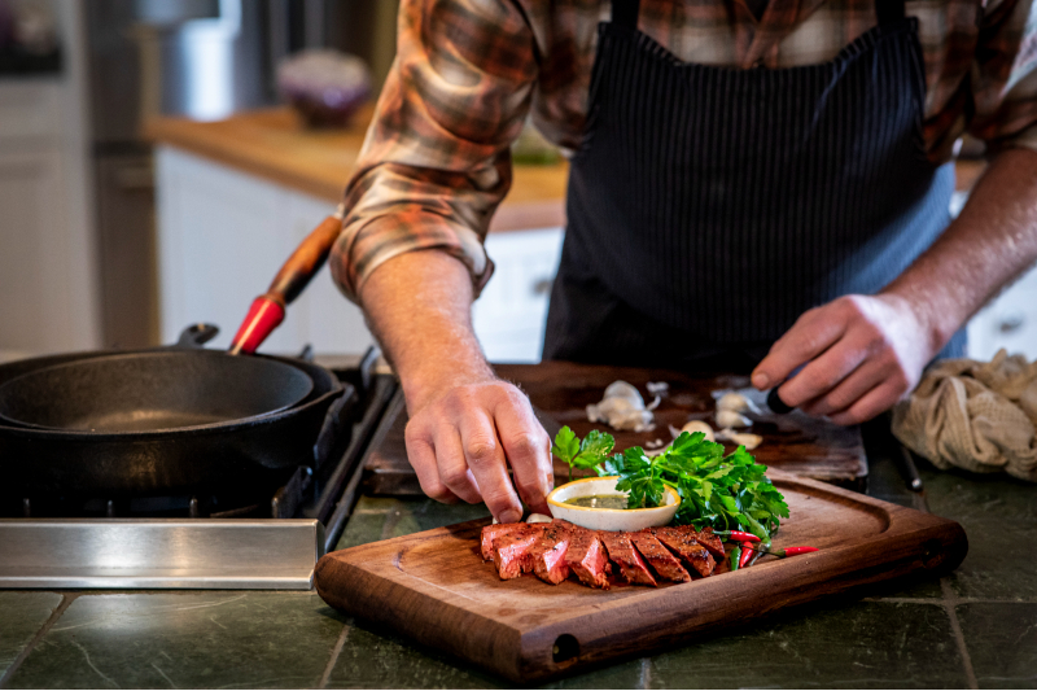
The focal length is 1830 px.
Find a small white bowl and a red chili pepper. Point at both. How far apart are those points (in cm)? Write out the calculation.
Small white bowl: at (608, 514), depth ≈ 132.8 cm
Red chili pepper: at (788, 551), depth ≈ 132.6 cm
Gap across the image ≈ 13.3 cm
Depth gap = 132.8 - 132.6 = 0.2 cm
Total distance = sqrt(gap across the image^2 + depth gap^2) = sqrt(13.3^2 + 0.2^2) = 13.3 cm
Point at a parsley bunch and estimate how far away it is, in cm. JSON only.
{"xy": [690, 476], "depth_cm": 133.5}
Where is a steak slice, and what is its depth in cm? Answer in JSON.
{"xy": [659, 558], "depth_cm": 127.6}
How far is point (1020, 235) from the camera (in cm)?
172.9
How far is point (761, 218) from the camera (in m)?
1.84
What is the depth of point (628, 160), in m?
1.86
